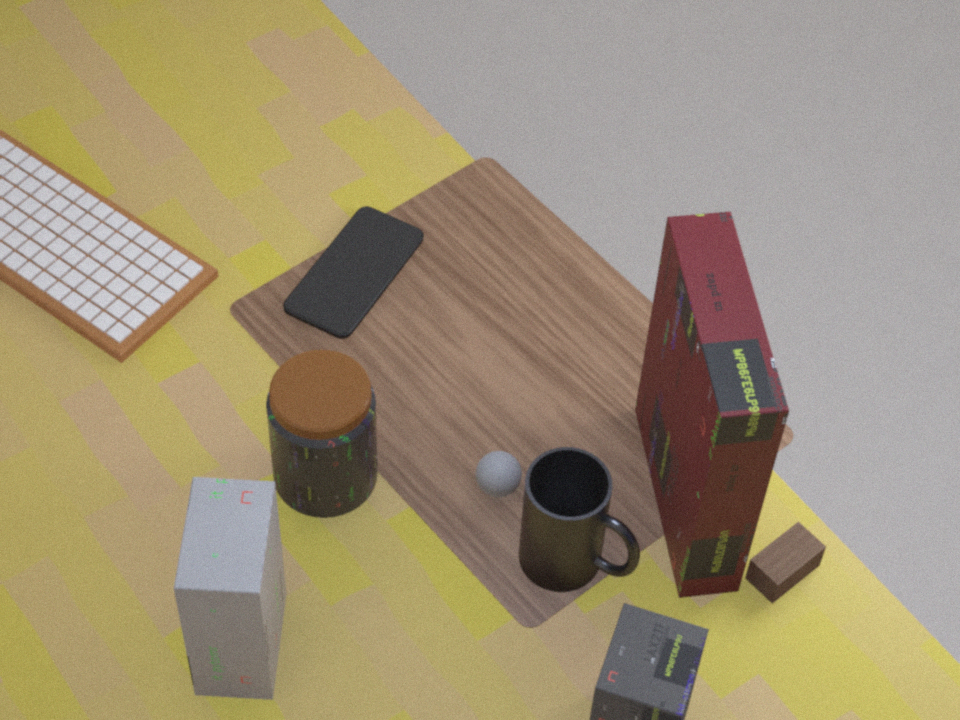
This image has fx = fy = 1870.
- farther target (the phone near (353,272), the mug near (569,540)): the phone
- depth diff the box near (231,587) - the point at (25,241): -0.39 m
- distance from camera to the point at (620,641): 1.38 m
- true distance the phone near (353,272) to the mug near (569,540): 0.39 m
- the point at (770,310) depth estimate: 2.52 m
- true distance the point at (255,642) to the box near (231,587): 0.08 m
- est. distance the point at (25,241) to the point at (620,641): 0.72 m
